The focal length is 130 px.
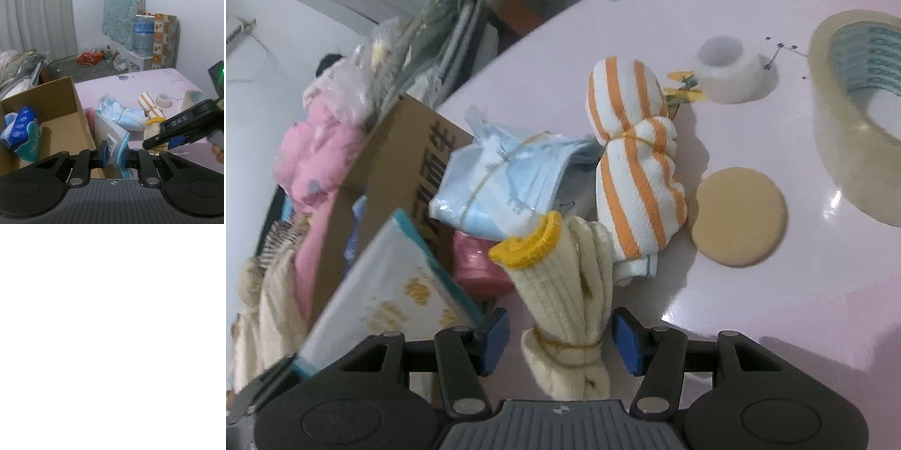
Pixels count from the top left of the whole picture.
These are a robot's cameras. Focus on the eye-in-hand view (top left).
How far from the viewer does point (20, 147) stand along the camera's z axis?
19.9cm

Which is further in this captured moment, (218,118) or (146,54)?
(146,54)

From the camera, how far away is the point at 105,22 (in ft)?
6.506

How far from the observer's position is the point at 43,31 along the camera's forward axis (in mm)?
1960

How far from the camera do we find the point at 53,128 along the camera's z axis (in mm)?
315

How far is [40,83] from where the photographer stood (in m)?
1.177

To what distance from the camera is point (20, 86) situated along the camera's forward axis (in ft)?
1.434

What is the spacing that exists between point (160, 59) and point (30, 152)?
1.060 meters

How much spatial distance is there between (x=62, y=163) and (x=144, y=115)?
22.4 cm

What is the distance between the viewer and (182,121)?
0.470ft

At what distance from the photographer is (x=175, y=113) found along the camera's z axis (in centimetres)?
33.5

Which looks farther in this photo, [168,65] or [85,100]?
[168,65]

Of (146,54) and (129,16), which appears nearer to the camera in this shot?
(146,54)

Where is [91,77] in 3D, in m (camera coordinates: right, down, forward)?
(-0.265, -0.432, 1.595)

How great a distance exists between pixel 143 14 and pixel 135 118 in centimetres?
112.7

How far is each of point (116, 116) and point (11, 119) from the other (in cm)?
26.3

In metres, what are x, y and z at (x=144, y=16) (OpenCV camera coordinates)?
(0.269, -0.804, 0.849)
